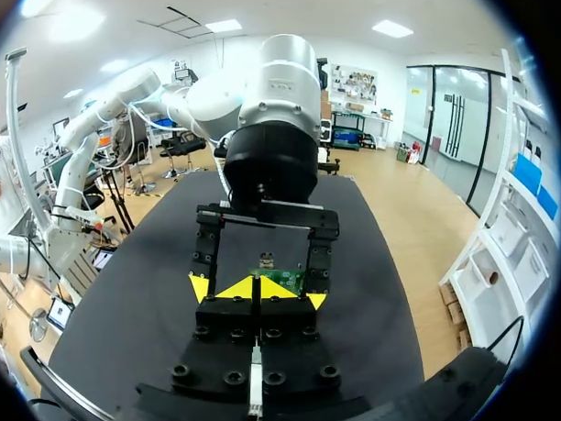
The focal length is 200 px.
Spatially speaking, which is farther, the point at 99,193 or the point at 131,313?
the point at 99,193

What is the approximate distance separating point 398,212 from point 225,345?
2.196 m

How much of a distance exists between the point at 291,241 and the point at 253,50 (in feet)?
13.575

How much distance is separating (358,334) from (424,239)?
175.4 cm

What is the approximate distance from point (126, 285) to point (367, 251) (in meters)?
0.537

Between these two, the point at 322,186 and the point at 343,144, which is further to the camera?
the point at 343,144

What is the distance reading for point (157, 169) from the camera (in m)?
2.846

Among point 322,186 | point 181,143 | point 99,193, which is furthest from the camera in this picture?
point 181,143

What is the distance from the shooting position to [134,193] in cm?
215.9

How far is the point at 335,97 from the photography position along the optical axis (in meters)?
3.443

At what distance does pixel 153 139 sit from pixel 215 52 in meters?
2.617

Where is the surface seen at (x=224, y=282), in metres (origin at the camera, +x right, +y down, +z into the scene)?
(-0.104, 0.135, 0.335)

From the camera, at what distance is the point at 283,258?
0.393m

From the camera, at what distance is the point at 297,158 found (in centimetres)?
11.5

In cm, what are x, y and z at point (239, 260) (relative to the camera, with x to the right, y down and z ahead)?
(-8.2, 10.4, 38.1)

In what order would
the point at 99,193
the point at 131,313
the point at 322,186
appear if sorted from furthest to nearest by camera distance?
1. the point at 99,193
2. the point at 322,186
3. the point at 131,313

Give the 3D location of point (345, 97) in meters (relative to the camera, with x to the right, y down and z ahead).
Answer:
(1.414, -2.361, 3.430)

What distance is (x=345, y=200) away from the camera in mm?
583

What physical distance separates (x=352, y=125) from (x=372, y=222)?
12.719ft

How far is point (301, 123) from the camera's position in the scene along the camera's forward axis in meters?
0.176

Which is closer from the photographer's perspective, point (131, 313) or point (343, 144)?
point (131, 313)

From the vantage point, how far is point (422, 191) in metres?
2.244

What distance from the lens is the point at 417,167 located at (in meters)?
3.061
